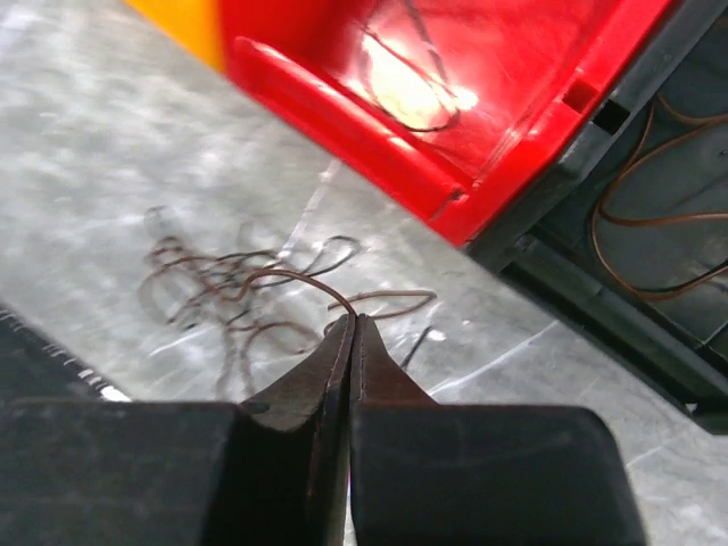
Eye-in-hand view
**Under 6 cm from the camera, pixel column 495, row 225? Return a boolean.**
false

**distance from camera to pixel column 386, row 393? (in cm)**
Roughly 8.4 cm from the viewpoint.

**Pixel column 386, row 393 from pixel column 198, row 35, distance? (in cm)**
Just about 15.9 cm.

